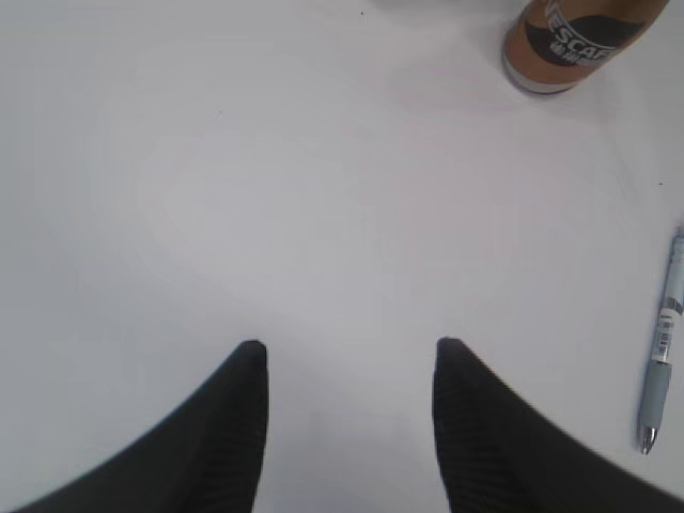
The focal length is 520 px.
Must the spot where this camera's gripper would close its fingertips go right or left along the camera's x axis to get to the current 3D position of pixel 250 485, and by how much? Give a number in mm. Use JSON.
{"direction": "left", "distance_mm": 20}

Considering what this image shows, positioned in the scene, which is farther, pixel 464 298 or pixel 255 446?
pixel 464 298

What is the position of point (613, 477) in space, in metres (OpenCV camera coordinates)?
(0.035, 0.031, 0.069)

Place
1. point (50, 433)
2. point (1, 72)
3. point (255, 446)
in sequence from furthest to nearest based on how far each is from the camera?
point (1, 72), point (50, 433), point (255, 446)

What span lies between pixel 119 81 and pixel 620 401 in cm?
35.4

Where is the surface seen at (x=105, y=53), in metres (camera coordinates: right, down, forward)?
(-0.139, -0.109, 0.311)

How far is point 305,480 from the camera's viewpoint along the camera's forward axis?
28.8 centimetres

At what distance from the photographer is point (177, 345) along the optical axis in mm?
291

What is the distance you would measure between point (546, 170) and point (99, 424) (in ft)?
0.99

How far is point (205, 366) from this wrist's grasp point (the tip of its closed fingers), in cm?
19.1

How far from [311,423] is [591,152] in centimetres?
24.6

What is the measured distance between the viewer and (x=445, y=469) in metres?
0.11

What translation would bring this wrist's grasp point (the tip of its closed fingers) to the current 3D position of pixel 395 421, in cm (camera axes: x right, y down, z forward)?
(2.8, 7.2, 18.0)

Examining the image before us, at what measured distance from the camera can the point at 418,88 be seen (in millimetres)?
336

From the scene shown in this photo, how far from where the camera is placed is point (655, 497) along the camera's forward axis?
6.4 centimetres

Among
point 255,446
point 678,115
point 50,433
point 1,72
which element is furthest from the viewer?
point 678,115

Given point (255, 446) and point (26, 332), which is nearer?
point (255, 446)

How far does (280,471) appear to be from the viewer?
11.31 inches

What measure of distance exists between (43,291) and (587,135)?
0.34 m

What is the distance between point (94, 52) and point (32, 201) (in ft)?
0.31

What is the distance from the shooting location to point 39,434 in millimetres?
275

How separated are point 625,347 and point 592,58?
17.4 cm

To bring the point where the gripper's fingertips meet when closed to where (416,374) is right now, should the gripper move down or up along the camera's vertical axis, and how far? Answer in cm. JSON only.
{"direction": "down", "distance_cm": 4.7}

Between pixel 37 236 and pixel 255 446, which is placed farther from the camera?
pixel 37 236

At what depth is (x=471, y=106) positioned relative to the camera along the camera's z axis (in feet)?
1.11

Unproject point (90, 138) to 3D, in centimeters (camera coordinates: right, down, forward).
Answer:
(-14.4, -5.7, 30.2)

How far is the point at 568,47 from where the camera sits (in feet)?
0.95
